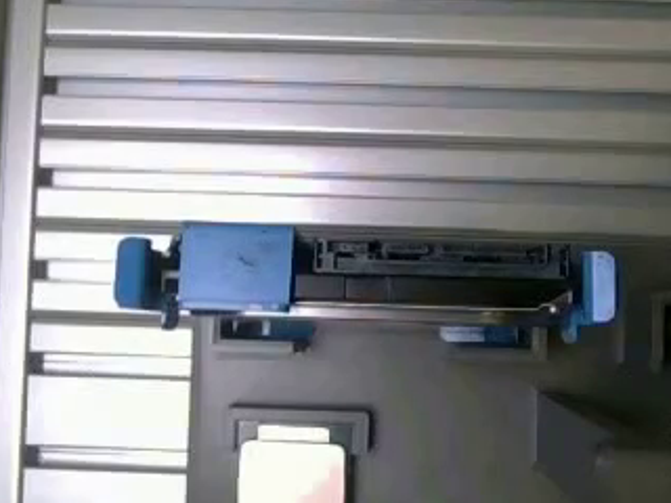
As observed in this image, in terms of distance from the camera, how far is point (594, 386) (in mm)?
328

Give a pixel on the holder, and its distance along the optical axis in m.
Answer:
(443, 449), 0.330 m

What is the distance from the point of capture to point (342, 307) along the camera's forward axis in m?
0.194

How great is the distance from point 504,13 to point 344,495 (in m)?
0.211

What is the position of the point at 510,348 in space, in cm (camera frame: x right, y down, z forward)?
(7.1, 4.0, 33.0)

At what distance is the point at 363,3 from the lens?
0.356m

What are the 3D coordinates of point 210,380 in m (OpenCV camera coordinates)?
(-0.051, 0.053, 0.340)

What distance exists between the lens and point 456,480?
1.077 feet

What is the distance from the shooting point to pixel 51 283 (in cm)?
35.8

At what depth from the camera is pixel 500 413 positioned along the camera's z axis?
329 millimetres

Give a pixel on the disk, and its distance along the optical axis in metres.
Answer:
(401,271), 0.192 metres

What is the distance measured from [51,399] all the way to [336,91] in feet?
0.585

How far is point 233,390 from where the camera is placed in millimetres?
339

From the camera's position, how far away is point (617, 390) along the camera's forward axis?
327 mm

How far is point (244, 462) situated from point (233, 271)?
156mm

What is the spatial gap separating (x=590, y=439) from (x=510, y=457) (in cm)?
11.2

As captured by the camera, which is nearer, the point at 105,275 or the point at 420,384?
the point at 420,384

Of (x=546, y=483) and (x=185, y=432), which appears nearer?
(x=546, y=483)
